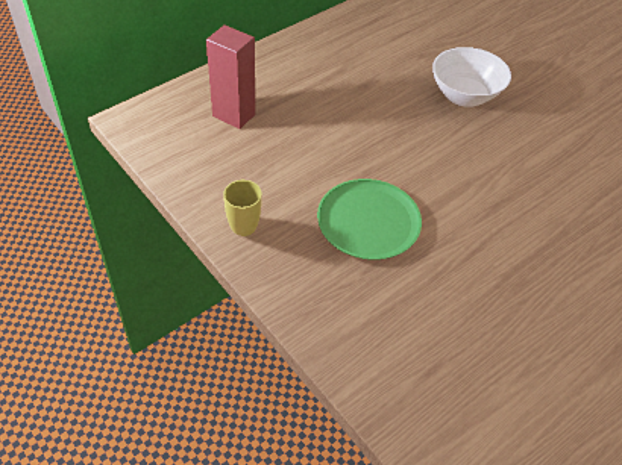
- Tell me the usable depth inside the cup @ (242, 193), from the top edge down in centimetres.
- 6 centimetres.
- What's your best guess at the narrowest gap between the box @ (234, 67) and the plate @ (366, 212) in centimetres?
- 18 centimetres.
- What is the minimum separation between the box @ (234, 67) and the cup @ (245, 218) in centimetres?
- 16 centimetres.
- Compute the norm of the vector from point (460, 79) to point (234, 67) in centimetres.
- 38 centimetres.
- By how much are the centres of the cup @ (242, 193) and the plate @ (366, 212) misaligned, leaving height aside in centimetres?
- 16 centimetres.
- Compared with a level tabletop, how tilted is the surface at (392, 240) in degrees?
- 1°.
